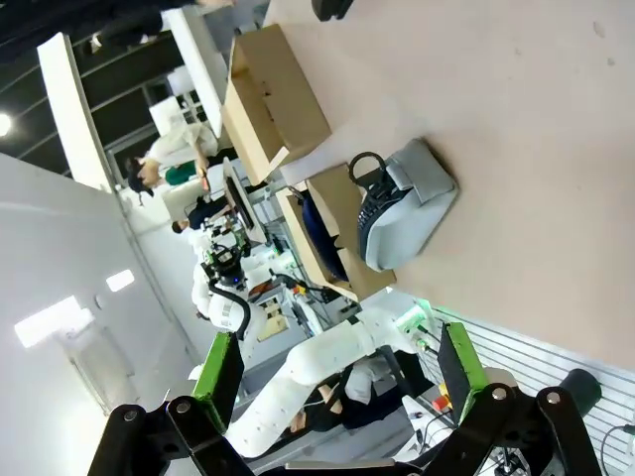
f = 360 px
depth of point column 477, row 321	71.8 centimetres
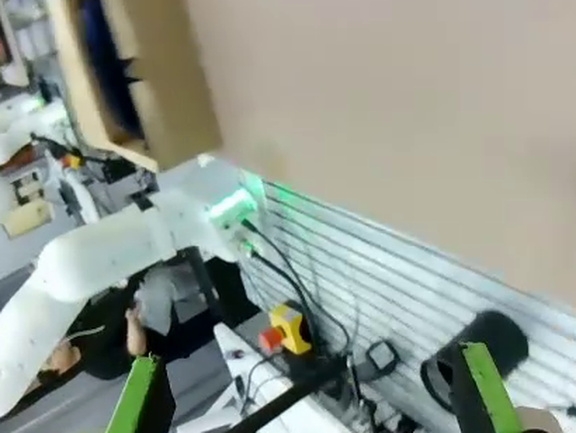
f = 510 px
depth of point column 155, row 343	308.0 centimetres
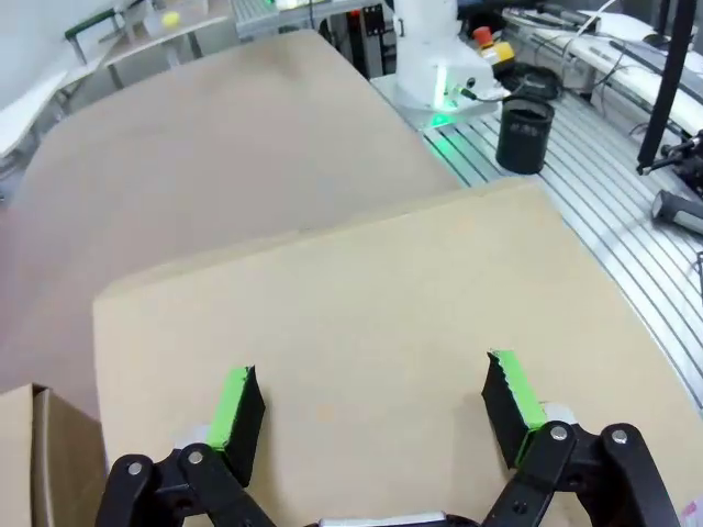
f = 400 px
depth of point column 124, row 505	7.0 centimetres
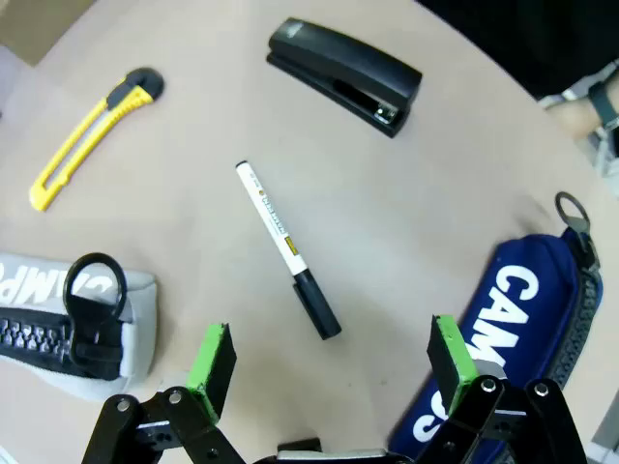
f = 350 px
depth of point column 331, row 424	23.7 centimetres
